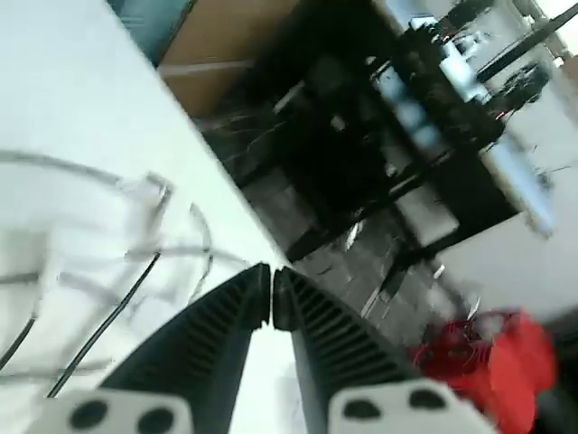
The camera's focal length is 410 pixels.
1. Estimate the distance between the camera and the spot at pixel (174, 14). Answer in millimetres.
~942 mm
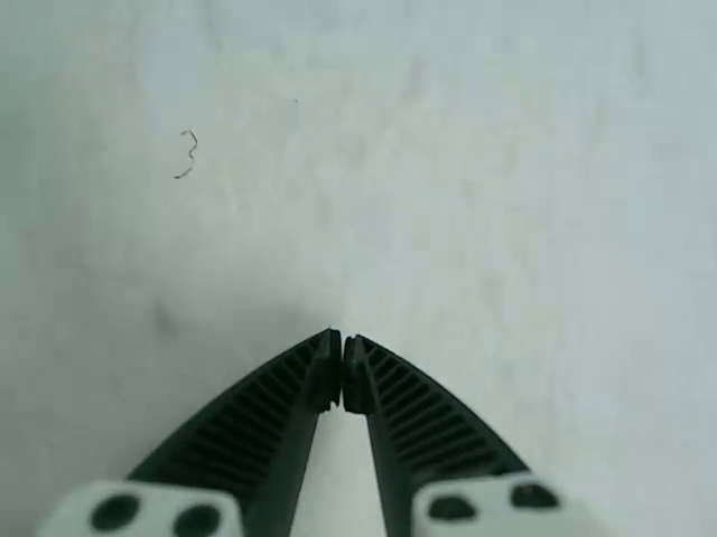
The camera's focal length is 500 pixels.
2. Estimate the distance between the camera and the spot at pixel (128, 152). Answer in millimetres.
~156 mm
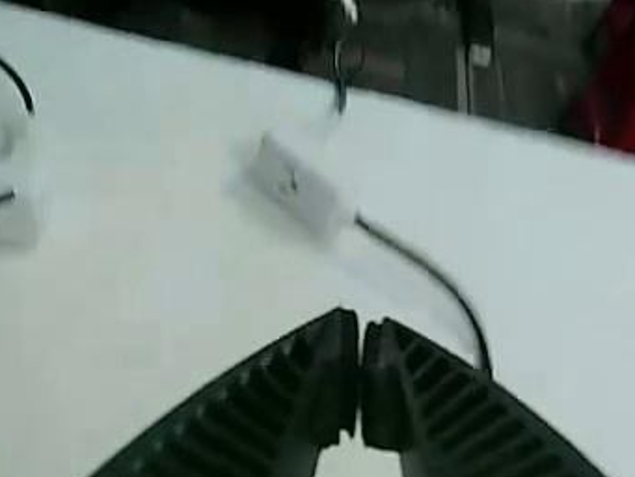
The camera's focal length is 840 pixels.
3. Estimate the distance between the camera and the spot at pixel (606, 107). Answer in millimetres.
~1587 mm
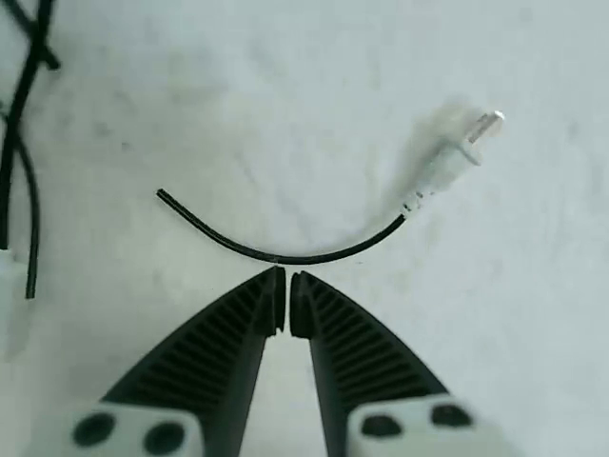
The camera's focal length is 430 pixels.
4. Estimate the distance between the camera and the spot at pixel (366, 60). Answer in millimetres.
~179 mm
